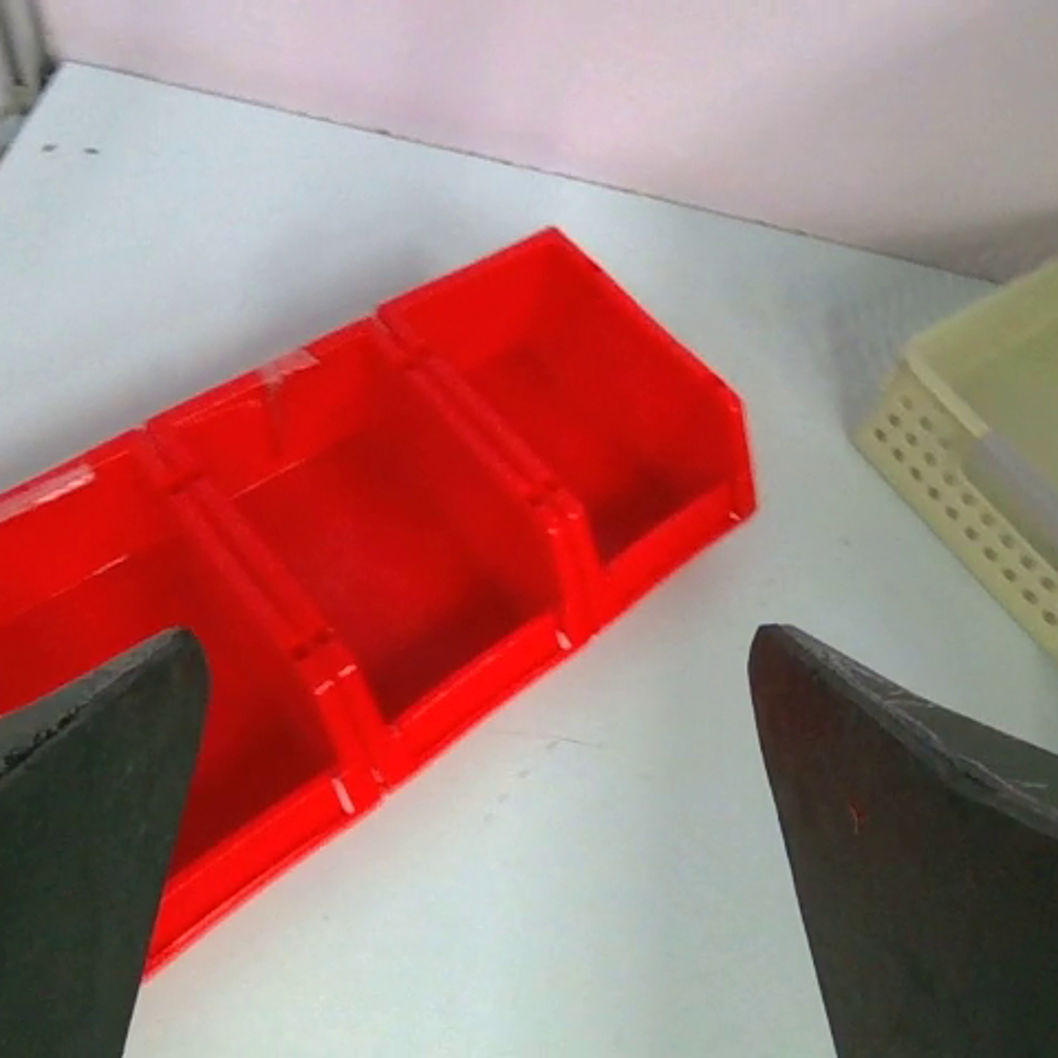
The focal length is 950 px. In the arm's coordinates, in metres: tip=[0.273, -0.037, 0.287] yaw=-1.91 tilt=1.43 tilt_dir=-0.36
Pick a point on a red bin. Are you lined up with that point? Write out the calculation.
Red bin: pixel (426, 508)
Where the gripper would land if lowered vertically: (365, 936)
Error right in the picture ~ 0.017 m
Error up in the picture ~ 0.201 m
Picture right, in the arm's axes = (cos(yaw), sin(yaw)) = (cos(-1.91), sin(-1.91)) = (-0.333, -0.943)
Picture up, in the arm's axes = (-sin(yaw), cos(yaw)) = (0.943, -0.333)
Move = error right * picture right + error up * picture up = 0.017 * (-0.333, -0.943) + 0.201 * (0.943, -0.333) = (0.184, -0.083) m
Goal = tip + move = (0.273, -0.037) + (0.184, -0.083) = (0.457, -0.120) m
Distance to move = sqrt(0.184**2 + (-0.083)**2) = 0.202 m
Lined up (within 0.02 m)? 0.202 >= 0.02, so no
